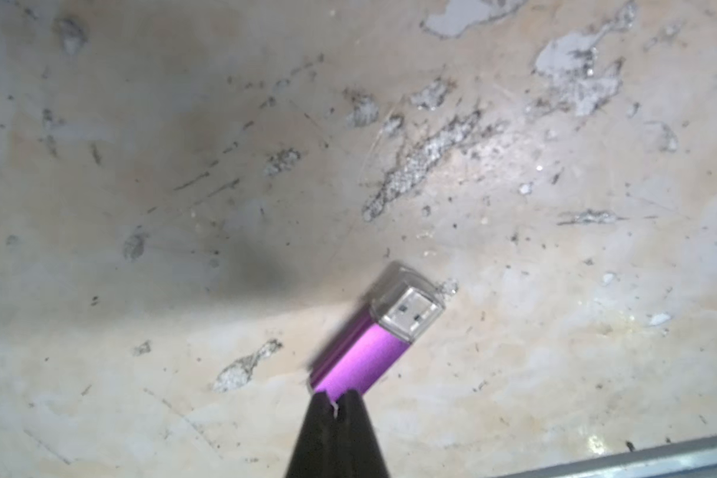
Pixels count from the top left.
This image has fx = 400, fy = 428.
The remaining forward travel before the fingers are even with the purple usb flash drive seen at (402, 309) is 2.7 cm.
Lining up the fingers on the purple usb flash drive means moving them 1.5 cm to the right and 0.3 cm up.
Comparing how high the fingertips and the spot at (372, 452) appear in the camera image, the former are higher.
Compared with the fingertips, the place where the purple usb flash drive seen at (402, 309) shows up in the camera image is higher.
